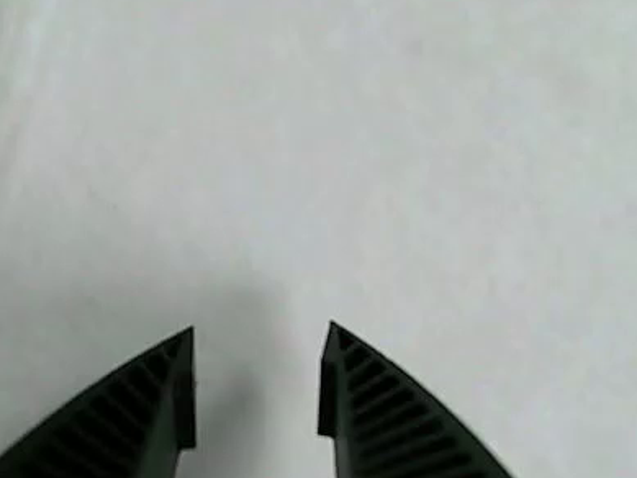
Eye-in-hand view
1. In this picture, how far from the camera is the spot at pixel (x=423, y=211)?
16.2 cm
2. Estimate depth: the spot at pixel (x=266, y=27).
16.7 cm
3. If you stretched a string from the spot at pixel (x=537, y=53) straight to the spot at pixel (x=423, y=211), how long would it be?
4.4 cm
4. Please compute the straight-line distance between the spot at pixel (x=120, y=462) and the spot at pixel (x=338, y=374).
3.8 cm
5. What's the depth to the spot at pixel (x=537, y=53)?
16.9 cm
6. Need depth of the spot at pixel (x=120, y=462) from the camera.
9.2 cm
7. Pick the nearer of the spot at pixel (x=338, y=374) and the spot at pixel (x=54, y=54).
The spot at pixel (x=338, y=374)
